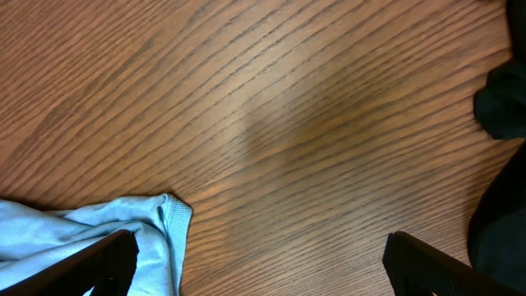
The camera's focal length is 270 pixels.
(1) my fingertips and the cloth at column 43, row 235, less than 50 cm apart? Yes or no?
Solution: yes
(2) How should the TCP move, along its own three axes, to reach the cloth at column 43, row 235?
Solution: left by 18.5 cm, down by 9.0 cm, forward by 9.9 cm
